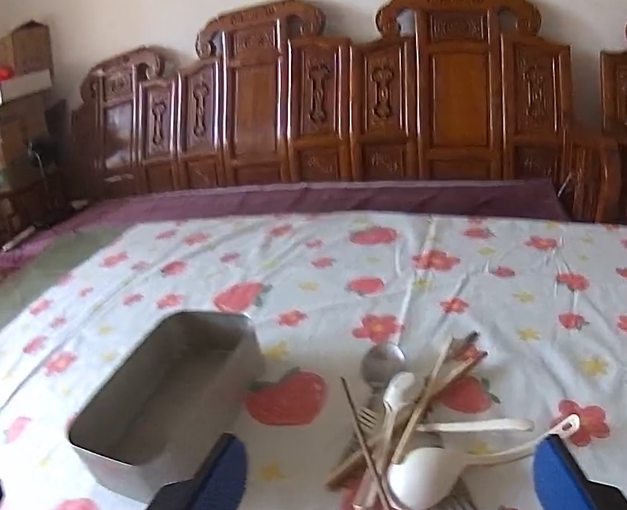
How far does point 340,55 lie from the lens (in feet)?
4.58

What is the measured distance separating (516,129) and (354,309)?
1.00 m

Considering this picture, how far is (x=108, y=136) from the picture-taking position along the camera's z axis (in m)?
1.85

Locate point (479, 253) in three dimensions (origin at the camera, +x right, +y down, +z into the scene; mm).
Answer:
(241, -6, 624)

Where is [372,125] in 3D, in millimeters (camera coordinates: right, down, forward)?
(178, -421, 1402)

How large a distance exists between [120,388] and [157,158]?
4.956ft

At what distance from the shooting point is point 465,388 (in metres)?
0.38

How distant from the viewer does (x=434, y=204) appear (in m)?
1.15

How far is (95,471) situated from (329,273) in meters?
0.41

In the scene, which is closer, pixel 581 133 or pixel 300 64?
pixel 581 133

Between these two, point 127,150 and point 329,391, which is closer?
point 329,391

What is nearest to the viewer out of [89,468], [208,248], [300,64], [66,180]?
[89,468]

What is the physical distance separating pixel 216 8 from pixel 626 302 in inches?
65.79

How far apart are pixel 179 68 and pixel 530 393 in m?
1.76

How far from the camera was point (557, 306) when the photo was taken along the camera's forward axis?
47.4cm

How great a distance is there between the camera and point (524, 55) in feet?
3.86

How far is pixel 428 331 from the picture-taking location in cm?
47.3

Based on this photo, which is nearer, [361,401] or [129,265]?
[361,401]

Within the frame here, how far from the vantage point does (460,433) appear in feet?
1.10

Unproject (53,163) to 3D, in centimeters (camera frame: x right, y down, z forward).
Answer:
(-119.3, -45.4, 177.3)

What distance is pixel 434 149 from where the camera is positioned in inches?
52.96

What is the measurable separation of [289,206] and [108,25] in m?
1.36

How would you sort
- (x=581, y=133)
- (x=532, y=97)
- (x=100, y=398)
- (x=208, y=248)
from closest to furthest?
(x=100, y=398)
(x=208, y=248)
(x=581, y=133)
(x=532, y=97)
